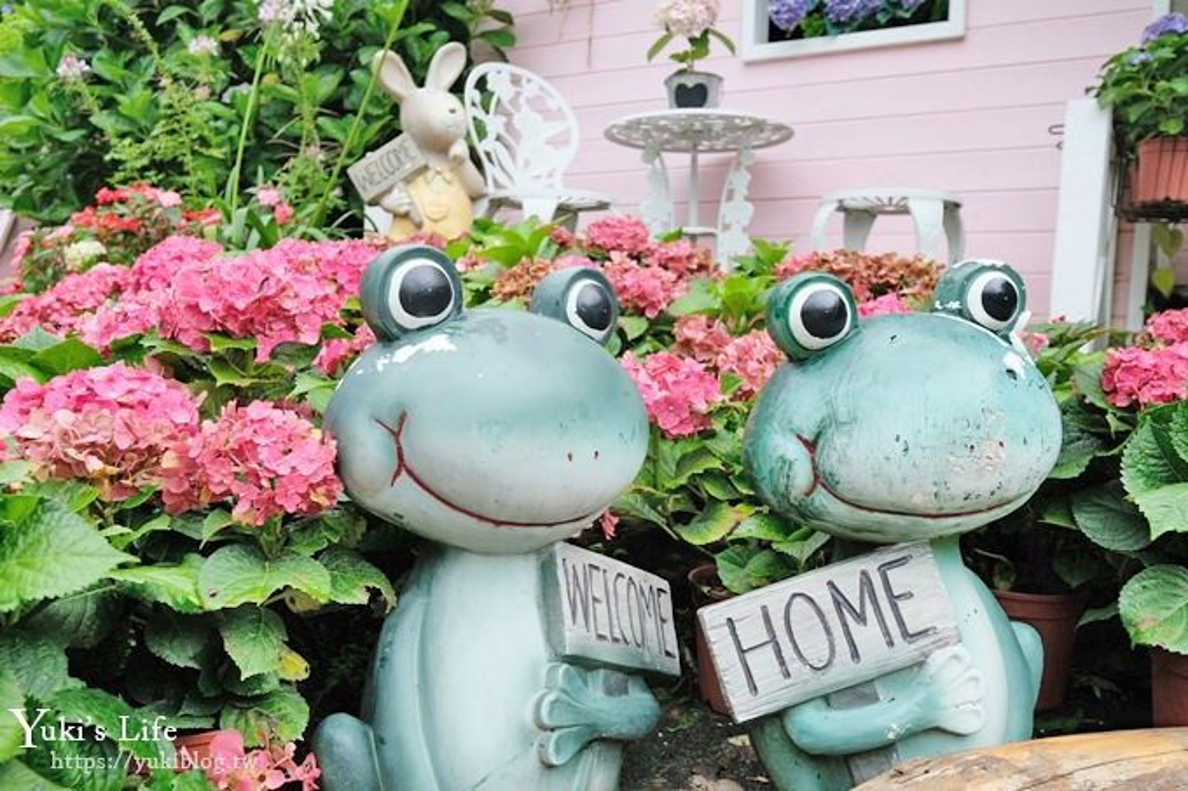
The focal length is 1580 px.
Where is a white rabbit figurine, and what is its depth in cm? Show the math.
Position in the image: (435, 145)
Edge pixels: (434, 55), (441, 234)
Size in pixels = sqrt((441 - 434)^2 + (234 - 55)^2) = 179 px
Physical size ≈ 35.6 cm
Distance from the camera = focal length * physical size / size in pixels = 1580 * 35.6 / 179 = 314.2 cm
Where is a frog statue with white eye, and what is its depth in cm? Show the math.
Position in the image: (895, 486)
Edge pixels: (905, 758), (947, 271)
Size in pixels = sqrt((947 - 905)^2 + (758 - 271)^2) = 489 px
Physical size ≈ 44.5 cm
Distance from the camera = focal length * physical size / size in pixels = 1580 * 44.5 / 489 = 143.8 cm
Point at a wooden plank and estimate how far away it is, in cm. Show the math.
Position in the image: (827, 629)
Edge pixels: (715, 667), (942, 591)
Size in pixels = sqrt((942 - 715)^2 + (667 - 591)^2) = 239 px
Physical size ≈ 22.0 cm
Distance from the camera = focal length * physical size / size in pixels = 1580 * 22.0 / 239 = 145.4 cm
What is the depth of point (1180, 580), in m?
1.564
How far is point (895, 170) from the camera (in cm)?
352.9
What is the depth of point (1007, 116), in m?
3.365
